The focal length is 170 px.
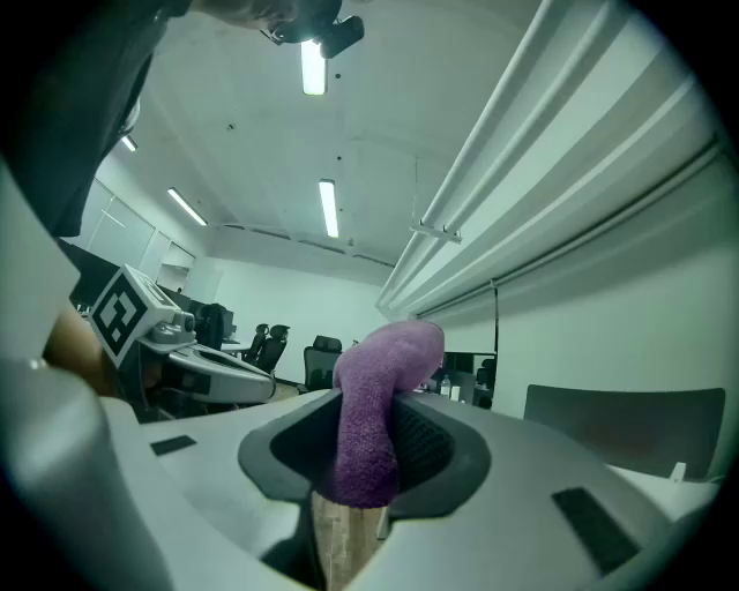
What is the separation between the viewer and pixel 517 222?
879mm

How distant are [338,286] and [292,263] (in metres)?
1.253

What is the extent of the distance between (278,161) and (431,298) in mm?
2975

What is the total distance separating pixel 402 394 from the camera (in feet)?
0.328

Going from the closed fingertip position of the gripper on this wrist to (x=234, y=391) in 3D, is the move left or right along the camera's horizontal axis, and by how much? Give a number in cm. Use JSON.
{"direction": "left", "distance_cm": 11.9}

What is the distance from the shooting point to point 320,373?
1810 millimetres

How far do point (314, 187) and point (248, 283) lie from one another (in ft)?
8.733

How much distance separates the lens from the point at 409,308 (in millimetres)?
3013

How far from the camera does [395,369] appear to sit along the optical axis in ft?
0.346

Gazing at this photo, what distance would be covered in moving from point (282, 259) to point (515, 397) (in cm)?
457.3

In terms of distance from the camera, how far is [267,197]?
2.795 meters

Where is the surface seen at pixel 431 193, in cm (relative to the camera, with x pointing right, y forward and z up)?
(85.8, 211.5, 151.0)

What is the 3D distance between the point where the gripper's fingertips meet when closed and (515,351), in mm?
1365

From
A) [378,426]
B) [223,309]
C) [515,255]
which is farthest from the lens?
[223,309]

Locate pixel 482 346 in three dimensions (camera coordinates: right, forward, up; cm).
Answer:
(97.2, 133.1, -38.4)

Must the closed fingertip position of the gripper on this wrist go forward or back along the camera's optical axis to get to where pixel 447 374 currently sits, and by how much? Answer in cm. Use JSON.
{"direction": "forward", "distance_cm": 112.1}

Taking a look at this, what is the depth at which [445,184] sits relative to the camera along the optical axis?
85.0 cm

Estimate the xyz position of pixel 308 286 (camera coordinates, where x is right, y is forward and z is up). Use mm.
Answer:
(-1342, 3760, 344)

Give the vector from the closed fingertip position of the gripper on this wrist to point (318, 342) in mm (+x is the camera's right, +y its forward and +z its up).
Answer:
(-575, 1816, -403)

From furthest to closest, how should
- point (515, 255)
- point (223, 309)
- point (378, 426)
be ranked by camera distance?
point (223, 309), point (515, 255), point (378, 426)

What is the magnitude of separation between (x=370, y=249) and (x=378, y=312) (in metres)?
1.431

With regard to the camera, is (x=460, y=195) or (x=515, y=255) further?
(x=460, y=195)

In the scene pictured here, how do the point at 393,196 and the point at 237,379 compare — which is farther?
the point at 393,196

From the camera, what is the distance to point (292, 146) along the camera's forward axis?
1785mm

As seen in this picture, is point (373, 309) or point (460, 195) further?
point (373, 309)

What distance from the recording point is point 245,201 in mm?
2929

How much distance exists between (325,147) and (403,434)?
2.748 metres
